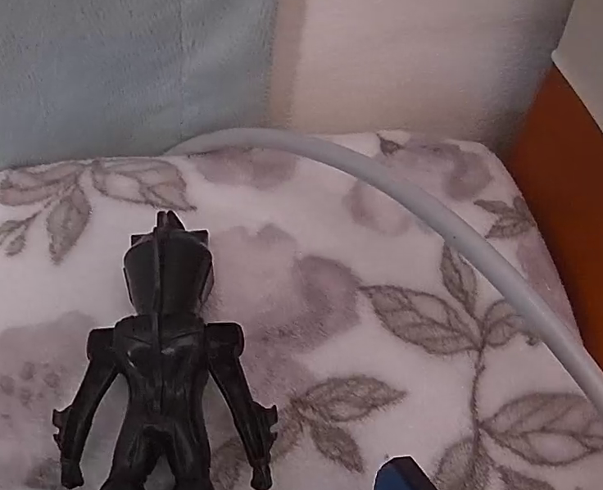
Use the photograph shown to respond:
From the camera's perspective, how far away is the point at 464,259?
18.0 cm

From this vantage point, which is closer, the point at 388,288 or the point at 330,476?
the point at 330,476

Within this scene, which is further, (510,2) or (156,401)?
(510,2)

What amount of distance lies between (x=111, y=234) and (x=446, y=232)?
11.4 centimetres

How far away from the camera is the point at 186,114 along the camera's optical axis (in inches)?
7.54

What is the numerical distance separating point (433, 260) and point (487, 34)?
10.5 centimetres

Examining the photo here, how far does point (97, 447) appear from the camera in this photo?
0.127 metres

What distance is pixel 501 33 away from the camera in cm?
19.7

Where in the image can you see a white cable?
(528, 303)

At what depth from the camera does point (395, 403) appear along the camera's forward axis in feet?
0.475

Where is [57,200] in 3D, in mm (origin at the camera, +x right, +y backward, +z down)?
(-93, -179, -19)

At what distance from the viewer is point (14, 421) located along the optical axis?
12.8cm

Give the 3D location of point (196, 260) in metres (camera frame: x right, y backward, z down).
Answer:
(-0.031, -0.145, 0.005)

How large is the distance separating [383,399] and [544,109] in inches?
5.50

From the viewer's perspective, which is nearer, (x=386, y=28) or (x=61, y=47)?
(x=61, y=47)

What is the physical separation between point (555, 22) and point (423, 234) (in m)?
0.121

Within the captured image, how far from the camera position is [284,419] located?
0.455ft

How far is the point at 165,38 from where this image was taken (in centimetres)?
15.9
